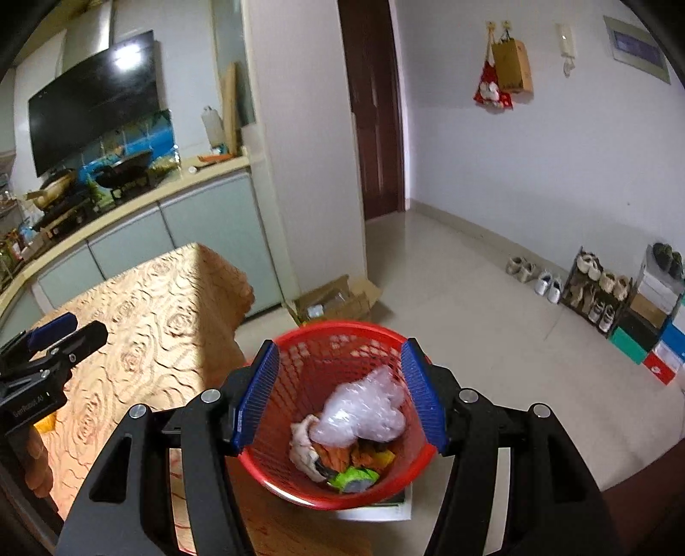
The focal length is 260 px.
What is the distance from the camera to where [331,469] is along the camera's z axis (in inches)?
10.72

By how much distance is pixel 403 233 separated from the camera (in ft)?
6.23

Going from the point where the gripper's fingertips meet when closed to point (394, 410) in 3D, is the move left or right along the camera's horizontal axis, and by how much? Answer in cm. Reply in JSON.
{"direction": "right", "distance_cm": 5.5}

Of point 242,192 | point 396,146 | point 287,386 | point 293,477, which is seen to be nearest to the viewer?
point 293,477

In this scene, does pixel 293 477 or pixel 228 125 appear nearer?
pixel 293 477

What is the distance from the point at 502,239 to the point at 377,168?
1093 millimetres

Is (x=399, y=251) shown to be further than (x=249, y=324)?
Yes

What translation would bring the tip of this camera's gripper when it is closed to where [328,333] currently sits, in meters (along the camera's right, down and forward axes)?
(-0.015, 0.026, 0.177)

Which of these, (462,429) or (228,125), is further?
(228,125)

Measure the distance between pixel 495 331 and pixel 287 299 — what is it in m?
1.01

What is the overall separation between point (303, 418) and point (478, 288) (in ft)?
4.18

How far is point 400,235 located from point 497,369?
1217 mm

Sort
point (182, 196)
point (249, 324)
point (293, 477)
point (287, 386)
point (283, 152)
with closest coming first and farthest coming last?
point (293, 477) → point (287, 386) → point (283, 152) → point (182, 196) → point (249, 324)

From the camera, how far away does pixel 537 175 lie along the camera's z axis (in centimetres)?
113.9

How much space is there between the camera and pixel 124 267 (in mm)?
800

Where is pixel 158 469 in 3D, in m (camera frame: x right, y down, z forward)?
(-0.054, 0.056, 0.049)

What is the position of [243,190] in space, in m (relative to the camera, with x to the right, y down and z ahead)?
(-0.384, -0.360, 0.958)

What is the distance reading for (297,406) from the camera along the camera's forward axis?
1.074 feet

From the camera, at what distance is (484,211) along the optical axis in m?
1.62

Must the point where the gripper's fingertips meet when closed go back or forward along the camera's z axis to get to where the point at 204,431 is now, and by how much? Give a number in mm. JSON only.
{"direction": "back", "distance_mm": 71}

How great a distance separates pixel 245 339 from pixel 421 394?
1.24m

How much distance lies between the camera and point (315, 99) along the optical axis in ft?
2.21

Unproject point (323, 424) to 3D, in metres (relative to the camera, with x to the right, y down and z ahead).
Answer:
(-0.018, 0.153, 0.250)

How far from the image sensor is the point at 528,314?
3.591ft

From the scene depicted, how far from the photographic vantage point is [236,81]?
714 millimetres

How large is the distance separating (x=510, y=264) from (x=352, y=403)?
4.980ft

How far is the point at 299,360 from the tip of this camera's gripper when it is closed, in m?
0.19
